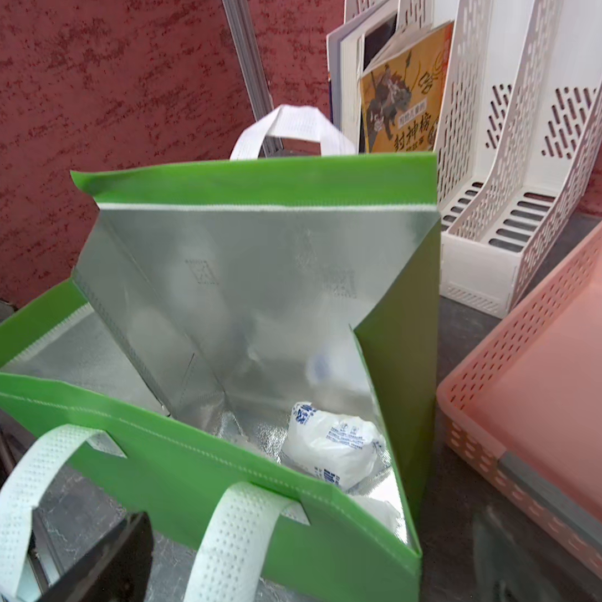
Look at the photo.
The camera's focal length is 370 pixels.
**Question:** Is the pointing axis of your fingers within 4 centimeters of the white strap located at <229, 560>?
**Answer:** no

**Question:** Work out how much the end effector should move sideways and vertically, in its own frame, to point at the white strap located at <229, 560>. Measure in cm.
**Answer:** 3.2 to the left, 4.2 down

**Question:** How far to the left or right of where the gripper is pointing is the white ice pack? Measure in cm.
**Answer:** 1.6 to the right

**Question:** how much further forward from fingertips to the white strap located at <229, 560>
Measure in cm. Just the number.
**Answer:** 2.2

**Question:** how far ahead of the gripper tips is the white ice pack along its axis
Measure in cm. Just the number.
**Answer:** 20.1

